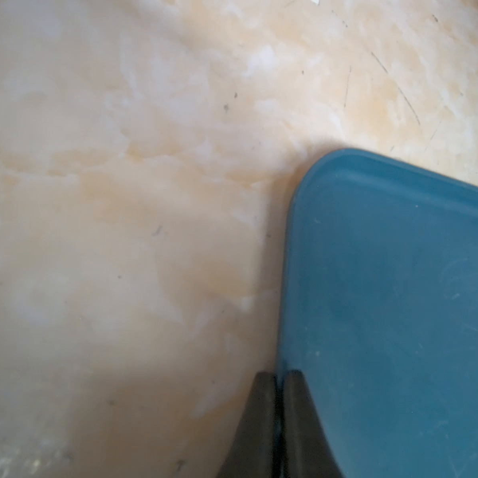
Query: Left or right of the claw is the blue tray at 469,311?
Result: Should be right.
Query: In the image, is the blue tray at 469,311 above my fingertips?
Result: Yes.
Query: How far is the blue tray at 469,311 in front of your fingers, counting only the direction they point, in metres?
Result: Something like 0.043 metres.
